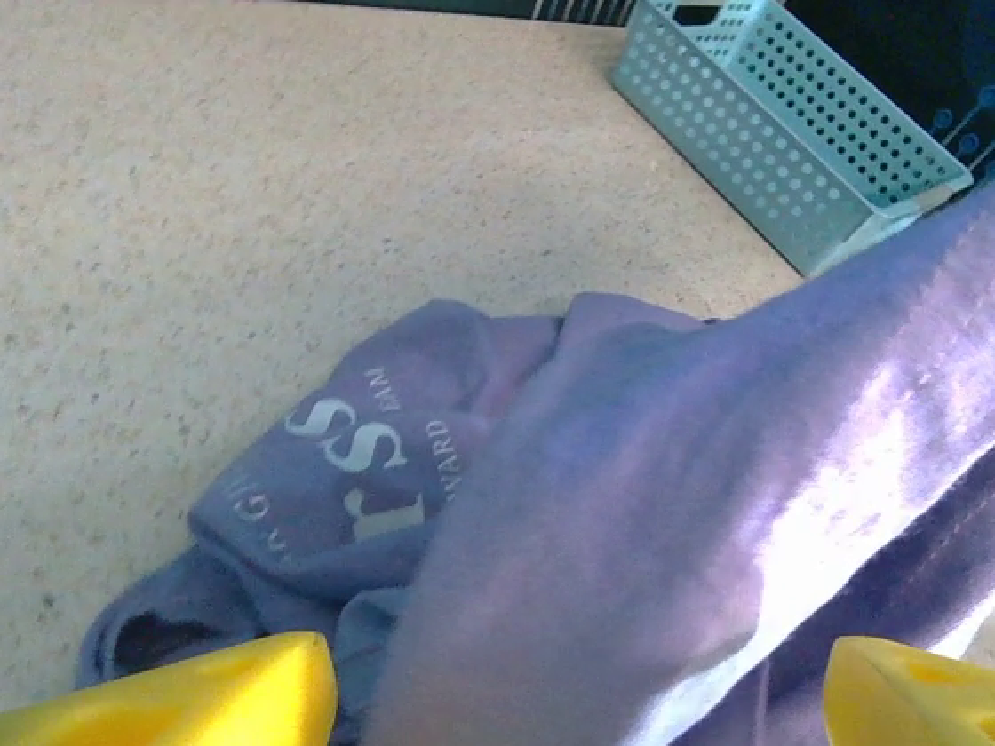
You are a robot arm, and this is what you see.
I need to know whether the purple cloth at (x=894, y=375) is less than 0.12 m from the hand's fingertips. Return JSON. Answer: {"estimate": true}
